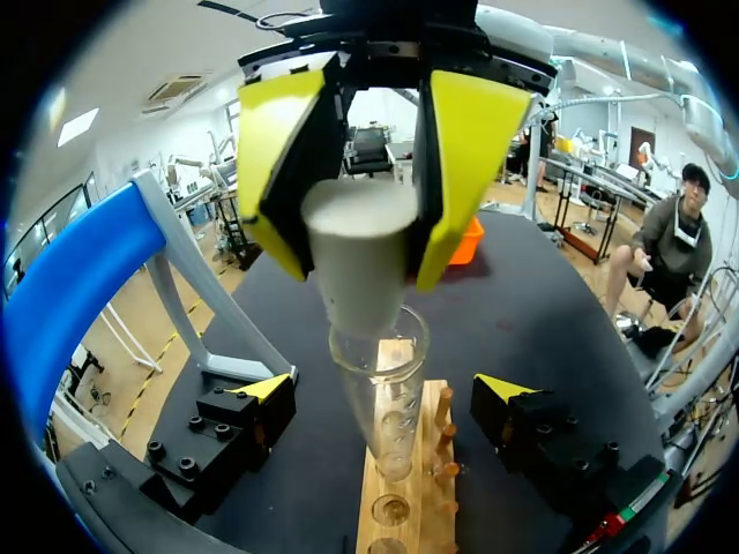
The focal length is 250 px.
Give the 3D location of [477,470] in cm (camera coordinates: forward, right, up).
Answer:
(17.0, 8.9, -17.0)

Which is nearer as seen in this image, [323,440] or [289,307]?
[323,440]

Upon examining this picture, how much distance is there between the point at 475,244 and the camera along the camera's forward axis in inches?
15.32

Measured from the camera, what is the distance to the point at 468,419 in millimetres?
215

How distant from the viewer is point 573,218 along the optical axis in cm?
243.1

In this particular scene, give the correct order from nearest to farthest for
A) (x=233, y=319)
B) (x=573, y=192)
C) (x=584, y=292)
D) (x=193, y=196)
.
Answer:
(x=233, y=319) → (x=584, y=292) → (x=193, y=196) → (x=573, y=192)

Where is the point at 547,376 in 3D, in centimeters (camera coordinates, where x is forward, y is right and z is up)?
(23.3, 20.1, -10.6)

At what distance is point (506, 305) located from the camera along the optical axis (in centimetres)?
33.7

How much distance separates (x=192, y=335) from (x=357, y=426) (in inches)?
9.33

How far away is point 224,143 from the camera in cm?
228.2

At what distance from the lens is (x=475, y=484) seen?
159 mm

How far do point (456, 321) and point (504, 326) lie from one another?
0.225ft

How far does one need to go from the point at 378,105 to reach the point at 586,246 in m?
4.312

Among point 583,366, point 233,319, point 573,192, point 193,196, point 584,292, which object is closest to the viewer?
point 233,319

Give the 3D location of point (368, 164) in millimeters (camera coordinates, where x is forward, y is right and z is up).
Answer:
(2706, -157, 1512)

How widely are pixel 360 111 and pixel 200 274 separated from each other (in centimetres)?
509.1

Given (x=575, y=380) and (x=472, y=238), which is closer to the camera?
(x=575, y=380)

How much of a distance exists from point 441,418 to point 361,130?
336.2 cm

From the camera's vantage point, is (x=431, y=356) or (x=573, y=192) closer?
(x=431, y=356)

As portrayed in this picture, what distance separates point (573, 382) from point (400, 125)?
509.8cm

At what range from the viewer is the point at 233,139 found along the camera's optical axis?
233.9 cm

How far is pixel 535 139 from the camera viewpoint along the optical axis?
1.576m

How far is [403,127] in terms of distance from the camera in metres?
4.089
